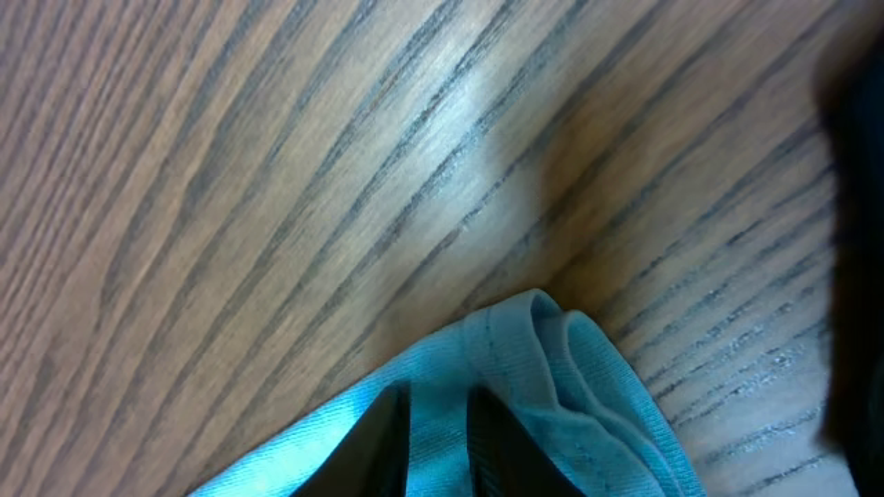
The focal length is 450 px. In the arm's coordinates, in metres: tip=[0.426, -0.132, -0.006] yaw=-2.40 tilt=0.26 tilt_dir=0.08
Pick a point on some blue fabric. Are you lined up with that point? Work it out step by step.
Blue fabric: pixel (522, 347)
Going straight down, the gripper lands at: (437, 408)
Offset right in the picture ~ 0.017 m
Offset up in the picture ~ 0.017 m
Picture right, in the arm's axes = (cos(yaw), sin(yaw)) = (cos(-2.40), sin(-2.40)) = (-0.737, -0.675)
Picture up, in the arm's axes = (-sin(yaw), cos(yaw)) = (0.675, -0.737)
Move = offset right * picture right + offset up * picture up = 0.017 * (-0.737, -0.675) + 0.017 * (0.675, -0.737) = (-0.001, -0.024) m
New position = tip + move = (0.426, -0.132) + (-0.001, -0.024) = (0.425, -0.156) m
Distance to move = sqrt((-0.001)**2 + (-0.024)**2) = 0.024 m
Lined up (within 0.02 m)? 0.024 >= 0.02, so no
